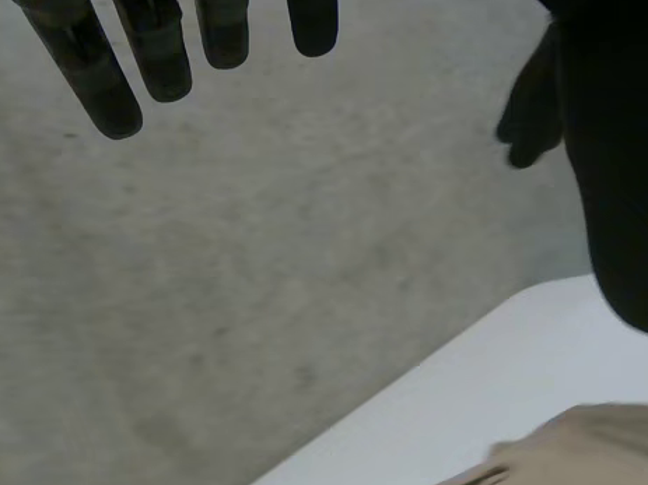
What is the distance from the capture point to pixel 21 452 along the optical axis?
1.645 ft

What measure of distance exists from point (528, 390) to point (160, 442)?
376 mm

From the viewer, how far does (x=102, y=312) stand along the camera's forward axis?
565 millimetres

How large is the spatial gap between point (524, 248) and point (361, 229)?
1.110ft

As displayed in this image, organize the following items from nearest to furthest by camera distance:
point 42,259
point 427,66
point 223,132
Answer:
point 42,259 → point 223,132 → point 427,66

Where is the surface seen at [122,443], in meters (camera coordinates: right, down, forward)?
(-0.203, 0.203, 0.547)

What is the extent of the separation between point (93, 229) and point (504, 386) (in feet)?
1.492

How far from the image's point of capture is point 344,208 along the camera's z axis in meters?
0.755

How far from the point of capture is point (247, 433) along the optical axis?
61.6 cm

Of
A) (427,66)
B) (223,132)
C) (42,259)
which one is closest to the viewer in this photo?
(42,259)

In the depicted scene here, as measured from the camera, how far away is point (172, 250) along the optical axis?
0.617 metres

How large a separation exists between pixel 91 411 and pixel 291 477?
21.4 centimetres

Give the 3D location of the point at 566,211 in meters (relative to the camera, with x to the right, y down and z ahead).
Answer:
(0.451, -0.057, 1.016)

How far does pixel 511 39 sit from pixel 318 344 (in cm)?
71.5

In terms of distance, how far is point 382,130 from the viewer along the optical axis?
0.821 m

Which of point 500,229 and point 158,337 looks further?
point 500,229

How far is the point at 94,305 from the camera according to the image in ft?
1.844

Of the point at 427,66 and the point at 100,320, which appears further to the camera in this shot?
the point at 427,66

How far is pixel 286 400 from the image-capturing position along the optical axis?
64.9 cm

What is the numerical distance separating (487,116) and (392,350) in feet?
1.518

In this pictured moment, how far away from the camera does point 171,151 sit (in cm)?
64.1

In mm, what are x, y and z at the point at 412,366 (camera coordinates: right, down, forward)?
(123, 173, 756)
